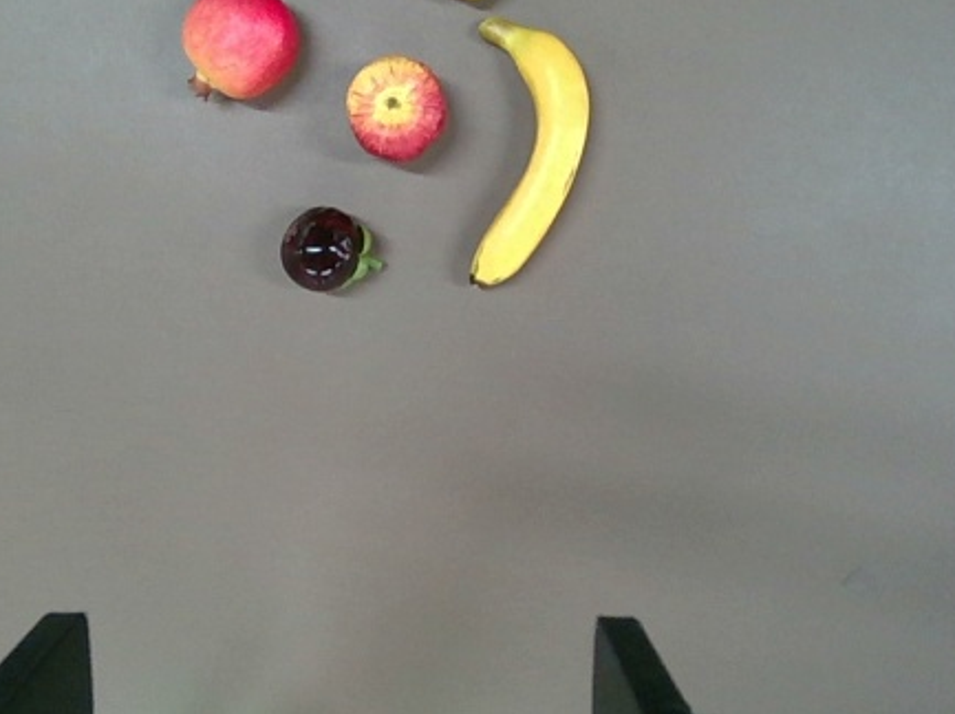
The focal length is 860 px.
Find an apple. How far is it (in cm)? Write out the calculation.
Position in the image: (395, 100)
Edges: (396, 56), (396, 161)
Span in the image = 161 - 56 = 105 px
Real span ≈ 7.0 cm
Distance from the camera = focal length × real span / span in the image = 860 × 7.0 / 105 = 57.3 cm
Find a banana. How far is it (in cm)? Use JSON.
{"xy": [552, 76], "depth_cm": 59.1}
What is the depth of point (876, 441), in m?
0.654
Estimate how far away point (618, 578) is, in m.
0.687
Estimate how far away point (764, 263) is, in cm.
63.7
